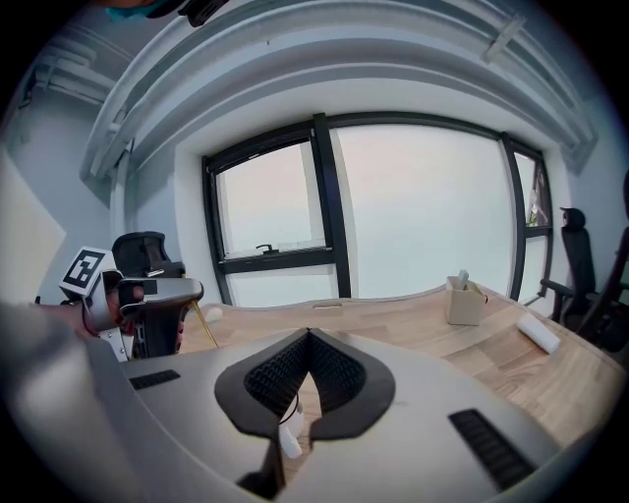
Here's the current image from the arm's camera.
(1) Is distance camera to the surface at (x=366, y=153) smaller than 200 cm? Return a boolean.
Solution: true
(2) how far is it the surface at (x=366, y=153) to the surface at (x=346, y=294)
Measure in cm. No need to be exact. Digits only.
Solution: 89
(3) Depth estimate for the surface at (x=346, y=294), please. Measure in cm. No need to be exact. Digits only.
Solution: 85
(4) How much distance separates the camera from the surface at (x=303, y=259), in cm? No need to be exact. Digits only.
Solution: 91
